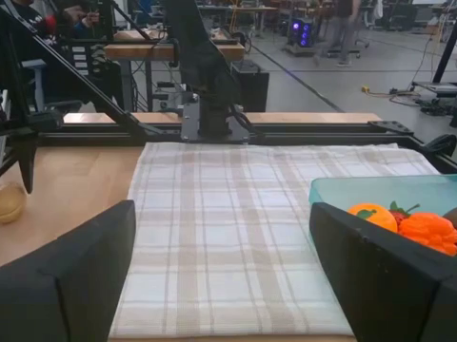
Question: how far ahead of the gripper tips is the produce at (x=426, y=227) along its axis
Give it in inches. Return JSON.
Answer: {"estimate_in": 6.8}

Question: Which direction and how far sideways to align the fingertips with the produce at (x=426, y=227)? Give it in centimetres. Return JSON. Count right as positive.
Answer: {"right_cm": 22.5}

